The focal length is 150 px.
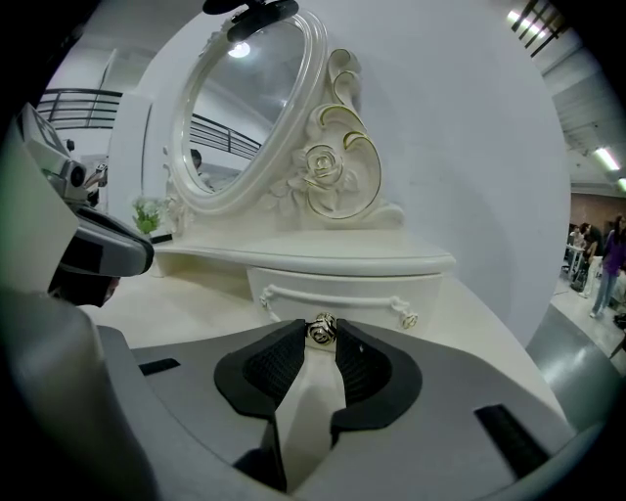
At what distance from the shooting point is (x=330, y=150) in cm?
18.3

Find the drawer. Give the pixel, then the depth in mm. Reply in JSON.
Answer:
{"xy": [343, 296], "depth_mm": 109}

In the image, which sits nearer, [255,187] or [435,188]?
[435,188]

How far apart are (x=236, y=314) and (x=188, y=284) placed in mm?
189

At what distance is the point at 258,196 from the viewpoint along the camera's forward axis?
247 millimetres

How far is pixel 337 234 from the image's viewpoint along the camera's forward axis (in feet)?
0.648

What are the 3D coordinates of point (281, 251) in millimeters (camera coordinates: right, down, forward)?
(-31, 2, 123)

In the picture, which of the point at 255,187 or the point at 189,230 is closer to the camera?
the point at 255,187

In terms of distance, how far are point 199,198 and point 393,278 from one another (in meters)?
0.415

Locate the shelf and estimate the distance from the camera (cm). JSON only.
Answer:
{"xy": [323, 262], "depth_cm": 10.3}

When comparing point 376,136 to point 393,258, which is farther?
point 376,136

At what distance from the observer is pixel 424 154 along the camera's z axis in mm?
164

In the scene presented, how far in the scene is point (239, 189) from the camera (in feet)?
0.794

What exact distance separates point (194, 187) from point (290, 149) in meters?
0.303

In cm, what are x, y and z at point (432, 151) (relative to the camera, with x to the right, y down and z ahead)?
(16.6, -14.3, 15.8)

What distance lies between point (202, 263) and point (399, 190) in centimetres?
46.0

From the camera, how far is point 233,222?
11.27 inches

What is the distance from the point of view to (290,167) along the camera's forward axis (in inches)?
8.64

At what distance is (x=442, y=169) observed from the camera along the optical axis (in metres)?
0.161
